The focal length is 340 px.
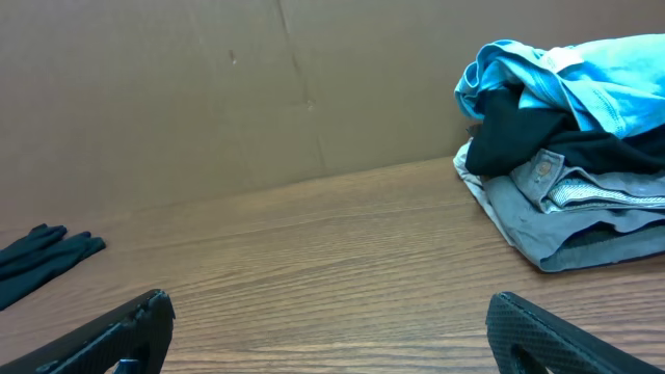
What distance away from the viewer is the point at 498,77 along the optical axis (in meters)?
0.404

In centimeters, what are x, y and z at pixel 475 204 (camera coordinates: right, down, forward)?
(19.7, 2.5, 45.3)

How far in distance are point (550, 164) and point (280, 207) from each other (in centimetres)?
39.8

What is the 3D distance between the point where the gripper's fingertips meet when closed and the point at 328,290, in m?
0.288

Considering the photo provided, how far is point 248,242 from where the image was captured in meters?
0.502

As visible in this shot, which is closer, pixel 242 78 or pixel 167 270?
pixel 167 270

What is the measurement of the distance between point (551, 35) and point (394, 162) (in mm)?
314

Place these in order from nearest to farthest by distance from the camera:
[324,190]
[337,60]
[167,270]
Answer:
[167,270] → [337,60] → [324,190]

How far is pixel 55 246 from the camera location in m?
0.627

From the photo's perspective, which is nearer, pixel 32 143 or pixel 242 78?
pixel 242 78

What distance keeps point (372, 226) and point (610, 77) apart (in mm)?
303

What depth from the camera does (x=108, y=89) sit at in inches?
23.78

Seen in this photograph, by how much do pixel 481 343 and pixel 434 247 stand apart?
13.3cm

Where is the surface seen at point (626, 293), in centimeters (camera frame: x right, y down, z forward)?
(25.1, 9.2, 28.3)

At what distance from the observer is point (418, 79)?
561 millimetres

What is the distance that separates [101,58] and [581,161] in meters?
0.713

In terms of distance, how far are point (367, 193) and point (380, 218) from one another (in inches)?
3.35

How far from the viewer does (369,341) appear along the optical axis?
301 millimetres

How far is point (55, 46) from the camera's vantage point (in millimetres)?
573

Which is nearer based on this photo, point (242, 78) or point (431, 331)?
point (431, 331)

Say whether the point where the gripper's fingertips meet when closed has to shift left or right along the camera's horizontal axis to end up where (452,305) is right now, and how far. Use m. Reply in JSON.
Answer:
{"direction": "right", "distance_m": 0.115}

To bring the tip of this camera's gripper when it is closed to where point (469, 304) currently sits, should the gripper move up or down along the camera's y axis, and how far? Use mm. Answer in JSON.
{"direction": "down", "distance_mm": 76}

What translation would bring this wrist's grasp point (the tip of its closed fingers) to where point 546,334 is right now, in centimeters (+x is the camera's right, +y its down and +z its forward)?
(4.6, -0.3, -2.4)

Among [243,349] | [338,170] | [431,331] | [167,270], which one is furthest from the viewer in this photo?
[338,170]

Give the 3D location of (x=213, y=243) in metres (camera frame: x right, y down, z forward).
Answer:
(-0.181, 0.091, 0.524)

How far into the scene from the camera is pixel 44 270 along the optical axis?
54.9 cm

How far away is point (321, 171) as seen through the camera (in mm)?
653
